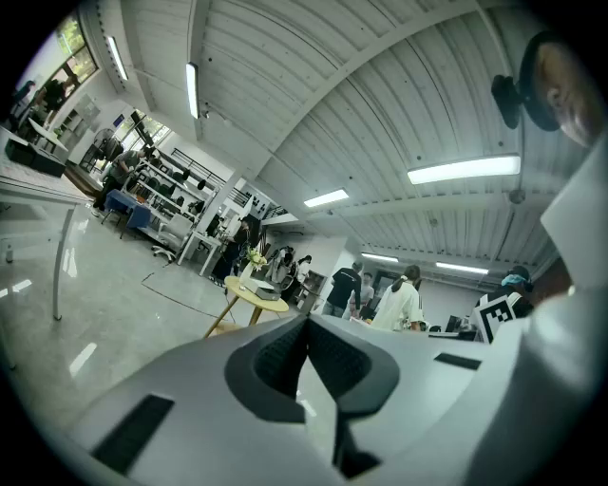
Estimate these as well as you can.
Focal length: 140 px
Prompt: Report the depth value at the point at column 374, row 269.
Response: Depth: 5.095 m.

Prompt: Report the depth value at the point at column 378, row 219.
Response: Depth: 2.988 m.

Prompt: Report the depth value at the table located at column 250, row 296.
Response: Depth: 0.949 m.

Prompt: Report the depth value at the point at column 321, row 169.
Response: Depth: 2.446 m.

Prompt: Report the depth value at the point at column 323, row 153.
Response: Depth: 2.064 m.

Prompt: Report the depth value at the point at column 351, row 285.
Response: Depth: 2.201 m.

